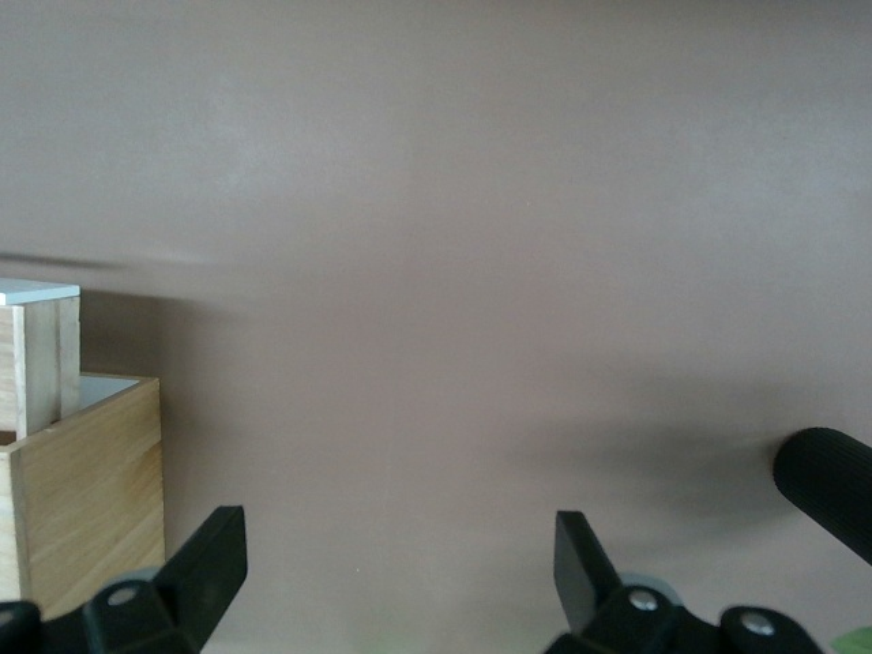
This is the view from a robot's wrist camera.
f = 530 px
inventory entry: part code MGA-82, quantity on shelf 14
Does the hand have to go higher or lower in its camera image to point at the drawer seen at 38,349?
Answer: up
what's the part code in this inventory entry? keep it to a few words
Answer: MGA-82
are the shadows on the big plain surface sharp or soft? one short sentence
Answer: the shadows are soft with blurry edges.
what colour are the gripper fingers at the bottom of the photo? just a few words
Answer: matte black
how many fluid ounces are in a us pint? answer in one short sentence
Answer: there are 16 us fluid ounces in a us pint.
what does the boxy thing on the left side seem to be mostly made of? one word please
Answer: wood
